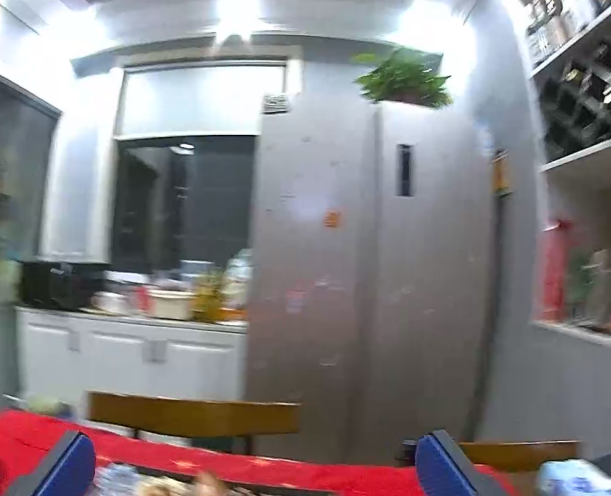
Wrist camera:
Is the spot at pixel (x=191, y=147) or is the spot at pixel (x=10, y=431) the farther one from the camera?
the spot at pixel (x=191, y=147)
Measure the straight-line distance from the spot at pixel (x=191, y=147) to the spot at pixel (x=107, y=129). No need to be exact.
0.6 m
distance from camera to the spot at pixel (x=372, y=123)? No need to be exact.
1.3 m
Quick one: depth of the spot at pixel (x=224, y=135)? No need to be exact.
2.2 m
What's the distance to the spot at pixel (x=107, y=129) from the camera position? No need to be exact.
2.1 m
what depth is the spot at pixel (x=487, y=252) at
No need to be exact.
1.3 m
